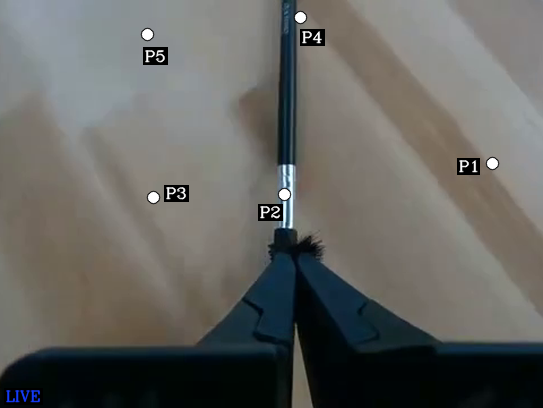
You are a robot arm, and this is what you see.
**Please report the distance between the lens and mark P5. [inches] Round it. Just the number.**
5

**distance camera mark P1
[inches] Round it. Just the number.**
5

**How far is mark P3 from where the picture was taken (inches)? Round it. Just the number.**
5

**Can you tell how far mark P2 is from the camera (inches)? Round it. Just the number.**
5

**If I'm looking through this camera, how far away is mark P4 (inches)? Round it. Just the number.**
5

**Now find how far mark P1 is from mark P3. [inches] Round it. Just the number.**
5

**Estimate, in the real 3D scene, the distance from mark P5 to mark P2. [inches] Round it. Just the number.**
3

